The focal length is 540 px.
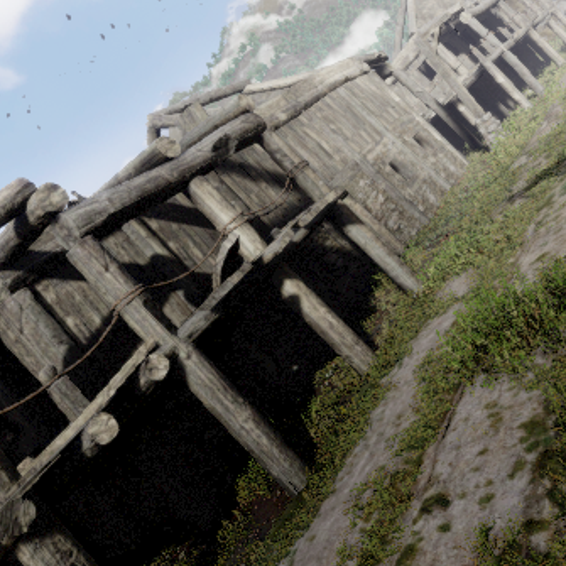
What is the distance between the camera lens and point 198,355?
7.68m

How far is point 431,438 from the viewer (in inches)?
222

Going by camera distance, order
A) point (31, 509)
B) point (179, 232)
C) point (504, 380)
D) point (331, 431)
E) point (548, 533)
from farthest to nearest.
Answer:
1. point (179, 232)
2. point (331, 431)
3. point (31, 509)
4. point (504, 380)
5. point (548, 533)

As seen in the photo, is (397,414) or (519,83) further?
(519,83)

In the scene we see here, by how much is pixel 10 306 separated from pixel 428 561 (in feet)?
24.3

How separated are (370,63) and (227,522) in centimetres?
1632

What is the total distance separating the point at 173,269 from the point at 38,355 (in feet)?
8.58

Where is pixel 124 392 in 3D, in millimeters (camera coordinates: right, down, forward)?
(-1962, 1330, 7648)

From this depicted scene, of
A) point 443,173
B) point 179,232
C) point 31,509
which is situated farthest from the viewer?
point 443,173

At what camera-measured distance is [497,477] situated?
14.5 ft

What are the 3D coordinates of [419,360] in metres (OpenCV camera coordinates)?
(1.91, 1.04, 7.50)

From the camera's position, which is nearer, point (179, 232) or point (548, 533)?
point (548, 533)

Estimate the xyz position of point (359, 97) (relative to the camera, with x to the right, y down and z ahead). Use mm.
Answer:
(2599, -6338, 17504)

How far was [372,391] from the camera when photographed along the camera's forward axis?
7783 millimetres

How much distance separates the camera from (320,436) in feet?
26.7

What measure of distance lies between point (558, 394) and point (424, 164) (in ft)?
45.4

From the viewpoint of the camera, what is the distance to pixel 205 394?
24.9 feet

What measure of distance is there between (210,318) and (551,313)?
4601mm

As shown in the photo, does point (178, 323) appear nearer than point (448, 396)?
No

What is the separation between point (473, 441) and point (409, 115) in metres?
15.7

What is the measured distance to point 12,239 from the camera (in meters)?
8.52

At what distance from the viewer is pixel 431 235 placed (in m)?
13.6

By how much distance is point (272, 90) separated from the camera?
21090 millimetres
